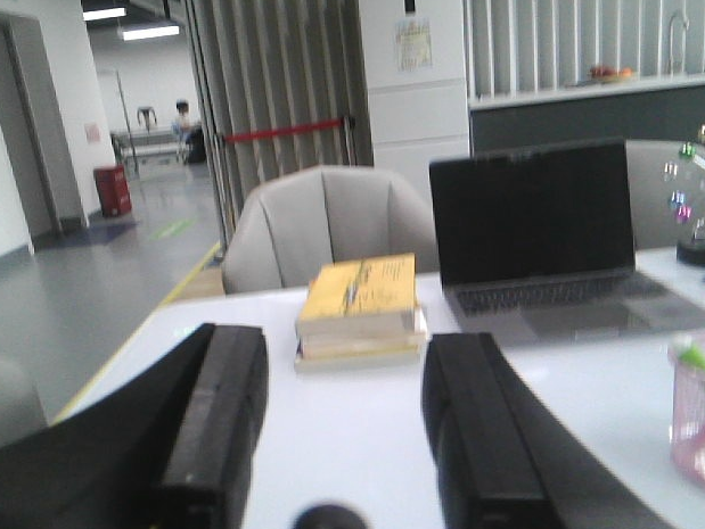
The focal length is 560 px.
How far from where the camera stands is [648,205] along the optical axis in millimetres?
1145

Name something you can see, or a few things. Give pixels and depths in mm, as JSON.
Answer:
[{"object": "holder", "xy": [694, 424], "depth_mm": 436}]

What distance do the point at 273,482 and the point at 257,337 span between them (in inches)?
17.15

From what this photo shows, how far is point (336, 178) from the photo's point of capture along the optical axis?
1.263m

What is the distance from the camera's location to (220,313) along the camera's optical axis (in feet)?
2.984

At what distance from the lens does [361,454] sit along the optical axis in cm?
52.8

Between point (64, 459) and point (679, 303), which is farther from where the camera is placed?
point (679, 303)

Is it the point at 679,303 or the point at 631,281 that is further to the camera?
the point at 631,281

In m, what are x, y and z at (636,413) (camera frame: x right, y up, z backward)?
(0.267, -0.140, -0.540)

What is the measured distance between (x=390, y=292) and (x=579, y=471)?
0.648 meters

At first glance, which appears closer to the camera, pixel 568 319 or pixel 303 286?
pixel 568 319

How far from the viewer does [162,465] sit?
8.0 centimetres

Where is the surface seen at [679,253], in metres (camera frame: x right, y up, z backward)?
(0.524, 0.019, -0.906)

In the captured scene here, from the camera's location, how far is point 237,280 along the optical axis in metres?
1.118

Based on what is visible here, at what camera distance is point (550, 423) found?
0.278 feet

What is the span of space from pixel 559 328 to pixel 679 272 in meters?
0.298

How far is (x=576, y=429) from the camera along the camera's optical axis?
528mm

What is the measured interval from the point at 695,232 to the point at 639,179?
0.280 metres
